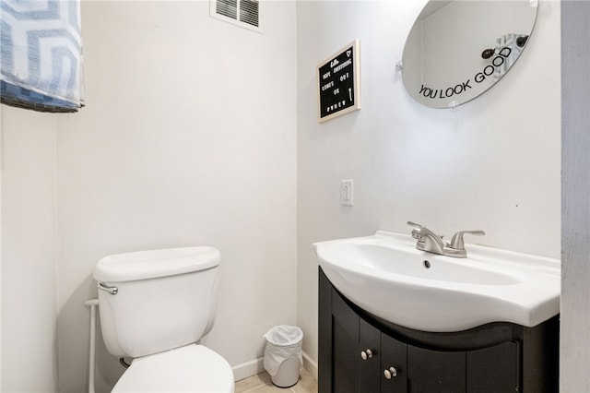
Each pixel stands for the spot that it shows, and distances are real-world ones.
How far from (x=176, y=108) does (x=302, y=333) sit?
4.50ft

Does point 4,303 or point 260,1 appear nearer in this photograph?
point 4,303

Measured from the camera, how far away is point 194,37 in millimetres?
1339

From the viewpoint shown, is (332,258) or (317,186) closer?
(332,258)

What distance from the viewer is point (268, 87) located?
154 cm

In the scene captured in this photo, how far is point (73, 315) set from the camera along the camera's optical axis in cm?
113

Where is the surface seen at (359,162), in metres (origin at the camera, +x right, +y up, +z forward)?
(0.29, 0.15, 1.19)

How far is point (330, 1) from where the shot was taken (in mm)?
1356

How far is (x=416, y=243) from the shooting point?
0.90 m

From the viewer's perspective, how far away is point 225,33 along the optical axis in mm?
1413

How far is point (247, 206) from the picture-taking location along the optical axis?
149cm

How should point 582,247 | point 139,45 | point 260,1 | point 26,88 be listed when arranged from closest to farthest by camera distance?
point 582,247
point 26,88
point 139,45
point 260,1

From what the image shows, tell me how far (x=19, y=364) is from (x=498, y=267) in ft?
4.25

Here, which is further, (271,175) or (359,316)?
(271,175)

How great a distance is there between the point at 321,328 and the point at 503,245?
59cm

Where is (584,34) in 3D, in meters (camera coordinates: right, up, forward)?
(0.29, 0.16, 0.27)

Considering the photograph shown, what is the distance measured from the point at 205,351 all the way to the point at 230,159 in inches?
34.9

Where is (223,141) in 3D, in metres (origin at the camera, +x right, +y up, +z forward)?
(-0.38, 0.29, 1.42)

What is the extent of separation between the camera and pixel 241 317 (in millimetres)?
1485

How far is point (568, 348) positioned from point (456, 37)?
2.90 ft

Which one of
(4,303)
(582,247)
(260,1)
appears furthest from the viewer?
(260,1)

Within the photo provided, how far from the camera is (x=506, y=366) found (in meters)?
0.45

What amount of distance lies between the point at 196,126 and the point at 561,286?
1.39 m
